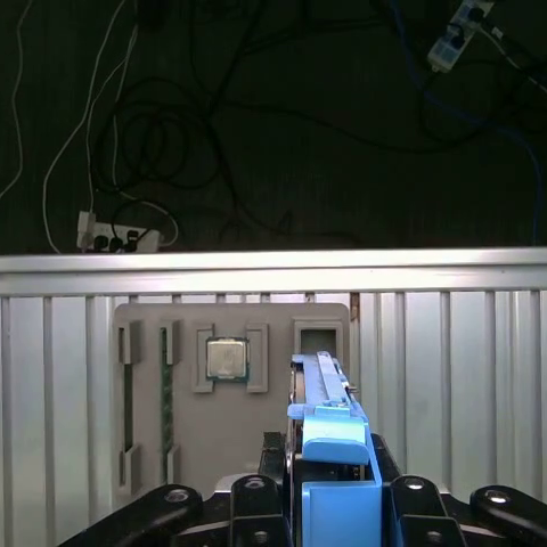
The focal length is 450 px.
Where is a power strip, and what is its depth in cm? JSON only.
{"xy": [89, 228], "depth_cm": 124.3}
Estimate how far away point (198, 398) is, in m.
0.39
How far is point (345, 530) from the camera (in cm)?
11.6
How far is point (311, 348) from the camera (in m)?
0.39
